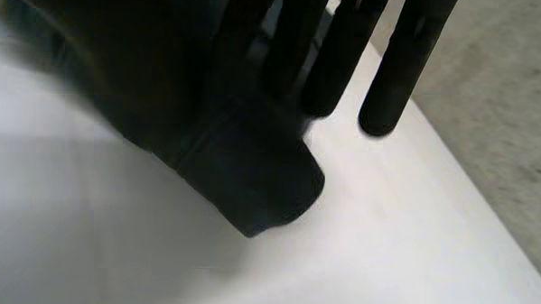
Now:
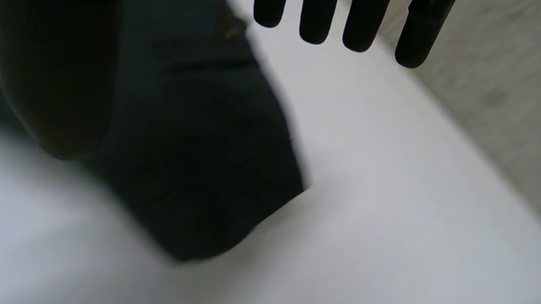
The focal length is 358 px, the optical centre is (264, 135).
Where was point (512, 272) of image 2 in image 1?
out of view
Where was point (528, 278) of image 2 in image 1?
out of view
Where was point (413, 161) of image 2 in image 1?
[451, 228]
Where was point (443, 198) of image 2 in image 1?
[488, 283]
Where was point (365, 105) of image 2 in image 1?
[397, 150]
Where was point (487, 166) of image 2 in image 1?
[520, 249]
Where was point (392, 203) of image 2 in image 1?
[437, 281]
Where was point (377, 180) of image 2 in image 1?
[418, 247]
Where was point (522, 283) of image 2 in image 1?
out of view
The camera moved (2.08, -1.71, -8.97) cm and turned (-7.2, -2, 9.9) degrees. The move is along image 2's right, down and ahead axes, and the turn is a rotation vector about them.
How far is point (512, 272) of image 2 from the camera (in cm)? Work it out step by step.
In image 1: out of view, so can't triangulate
Depth by eye ≈ 38.4 cm
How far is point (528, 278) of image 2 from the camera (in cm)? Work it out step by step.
In image 1: out of view, so can't triangulate
Depth by eye ≈ 39.5 cm
